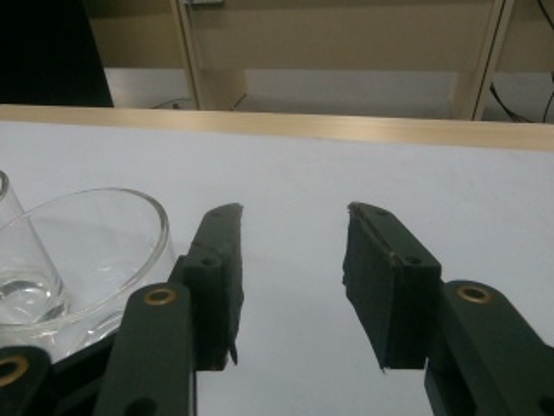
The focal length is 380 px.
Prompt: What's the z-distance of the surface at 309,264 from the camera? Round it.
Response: About 9 in.

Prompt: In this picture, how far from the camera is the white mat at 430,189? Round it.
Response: About 11 in.

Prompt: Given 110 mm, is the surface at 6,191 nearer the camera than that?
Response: Nope.

